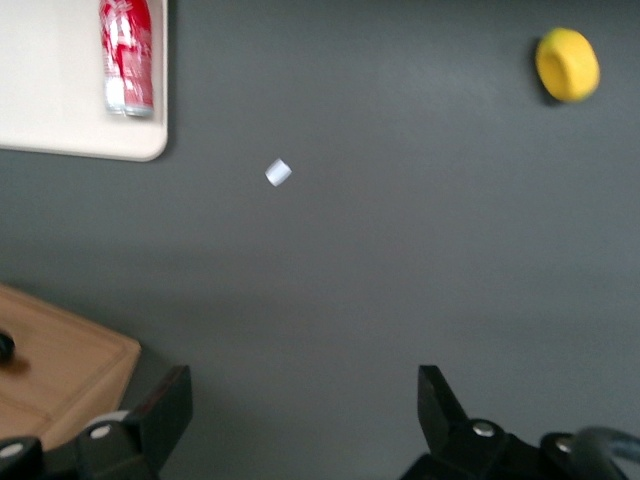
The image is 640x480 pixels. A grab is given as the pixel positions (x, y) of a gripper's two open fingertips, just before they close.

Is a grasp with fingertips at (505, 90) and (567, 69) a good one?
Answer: No

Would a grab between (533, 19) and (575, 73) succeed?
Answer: No

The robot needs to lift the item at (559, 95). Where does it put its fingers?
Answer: [[530, 88], [595, 43]]

